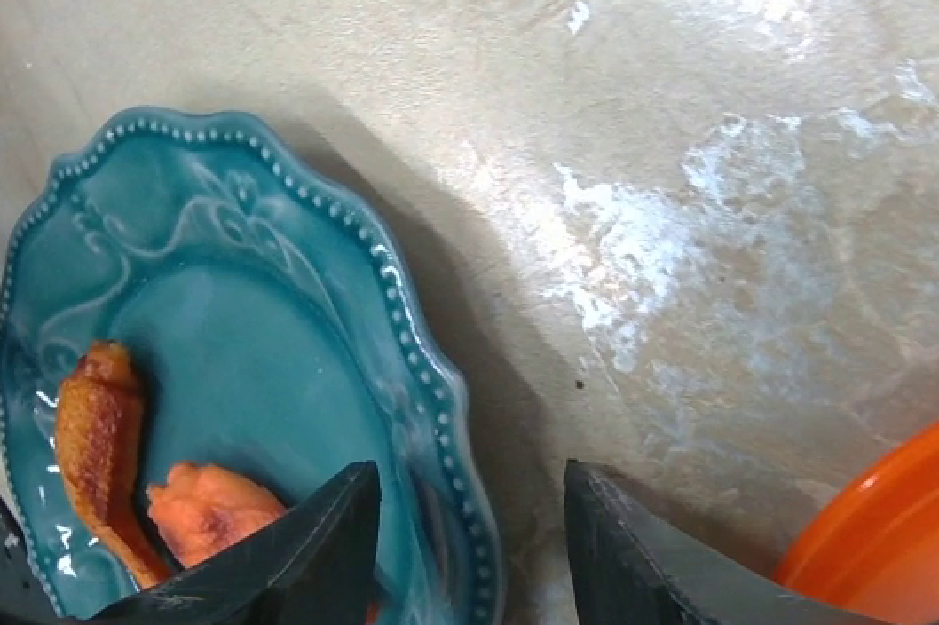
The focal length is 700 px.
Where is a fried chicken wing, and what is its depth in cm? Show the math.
Location: (100, 395)
Opposite edges: (60, 474), (137, 461)
Apparent size = √((137 - 60)² + (474 - 461)²) = 78 px
Real size ≈ 2.3 cm
Distance from the camera = focal length × real size / apparent size = 700 × 2.3 / 78 = 20.6 cm
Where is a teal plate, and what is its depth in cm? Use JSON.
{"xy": [183, 240], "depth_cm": 18.8}
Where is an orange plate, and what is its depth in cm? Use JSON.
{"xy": [920, 542], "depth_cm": 10.8}
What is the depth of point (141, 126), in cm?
17.2
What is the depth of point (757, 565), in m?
0.135
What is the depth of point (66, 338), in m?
0.221
